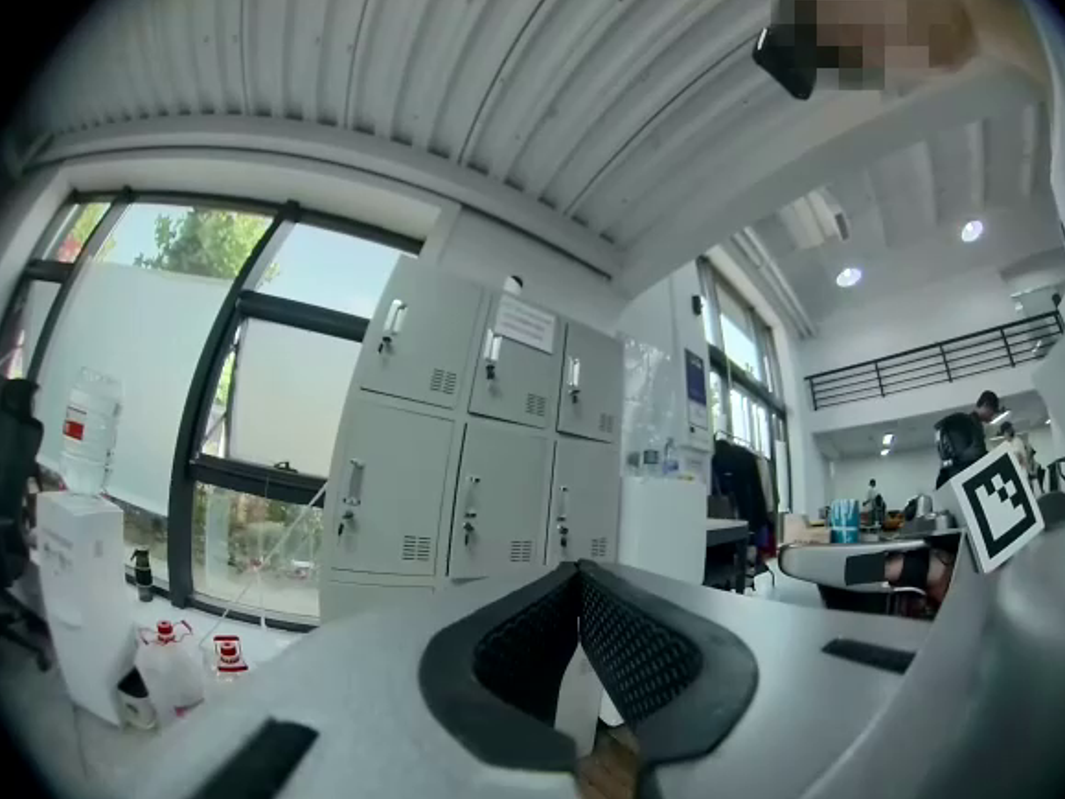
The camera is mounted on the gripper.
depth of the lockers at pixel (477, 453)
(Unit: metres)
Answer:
0.751 m.
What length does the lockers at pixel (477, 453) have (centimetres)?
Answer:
39.4 cm.
